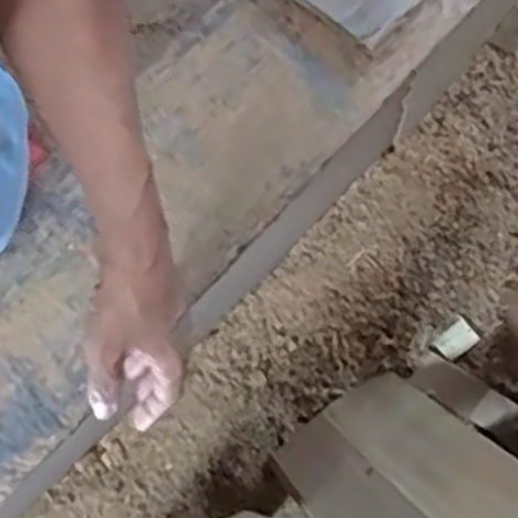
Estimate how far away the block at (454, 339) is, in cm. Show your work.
Edge pixels: (439, 356), (472, 326)
Real size: about 5.6 cm
Apparent size = sqrt((472 - 439)^2 + (356 - 326)^2) = 45 px
Focal length: about 880 px
Distance = focal length * real size / apparent size = 880 * 5.6 / 45 = 109.5 cm
